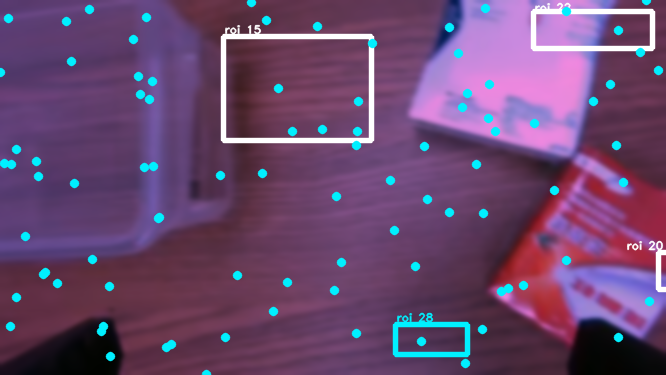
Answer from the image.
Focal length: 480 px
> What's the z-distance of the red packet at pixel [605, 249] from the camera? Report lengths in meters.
about 0.226 m
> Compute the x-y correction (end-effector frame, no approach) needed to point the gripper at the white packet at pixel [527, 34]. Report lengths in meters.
right: 0.091 m; up: 0.036 m
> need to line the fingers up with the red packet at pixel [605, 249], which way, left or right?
right
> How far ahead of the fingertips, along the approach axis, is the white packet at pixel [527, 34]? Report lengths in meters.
about 0.166 m
